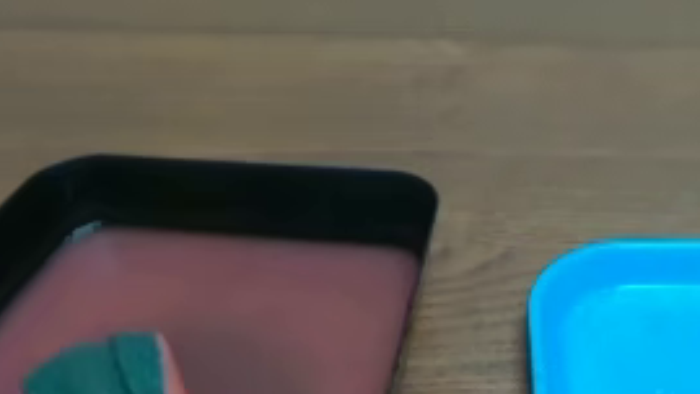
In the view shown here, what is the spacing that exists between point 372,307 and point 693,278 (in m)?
0.142

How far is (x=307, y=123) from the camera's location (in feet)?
1.697

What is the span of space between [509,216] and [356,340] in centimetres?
11.4

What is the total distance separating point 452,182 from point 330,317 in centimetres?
12.1

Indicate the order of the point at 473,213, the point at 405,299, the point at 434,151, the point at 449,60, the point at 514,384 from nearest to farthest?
the point at 514,384 < the point at 405,299 < the point at 473,213 < the point at 434,151 < the point at 449,60

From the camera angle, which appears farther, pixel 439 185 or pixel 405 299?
pixel 439 185

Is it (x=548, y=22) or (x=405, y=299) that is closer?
(x=405, y=299)

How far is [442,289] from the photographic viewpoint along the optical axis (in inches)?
14.76

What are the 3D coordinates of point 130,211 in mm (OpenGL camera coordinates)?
(-102, -6, -423)

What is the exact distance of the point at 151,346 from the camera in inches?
12.47

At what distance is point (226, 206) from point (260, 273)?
0.039m

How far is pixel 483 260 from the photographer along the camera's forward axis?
0.390 m

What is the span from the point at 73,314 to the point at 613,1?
40.5 cm

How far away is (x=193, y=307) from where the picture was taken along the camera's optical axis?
1.236 ft

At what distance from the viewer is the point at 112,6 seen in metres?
0.659

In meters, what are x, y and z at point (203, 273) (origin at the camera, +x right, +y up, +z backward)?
(-0.064, -0.034, -0.394)

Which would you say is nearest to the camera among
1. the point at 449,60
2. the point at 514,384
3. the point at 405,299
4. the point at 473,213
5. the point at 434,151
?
the point at 514,384

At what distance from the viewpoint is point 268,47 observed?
2.029 ft

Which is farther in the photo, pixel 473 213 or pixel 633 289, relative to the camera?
pixel 473 213

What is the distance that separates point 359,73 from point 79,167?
0.217 meters

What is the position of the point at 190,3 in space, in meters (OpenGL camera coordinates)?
(-0.116, 0.144, -0.645)

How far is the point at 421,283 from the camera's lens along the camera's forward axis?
34.9cm

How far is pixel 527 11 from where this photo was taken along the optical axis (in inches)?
23.26
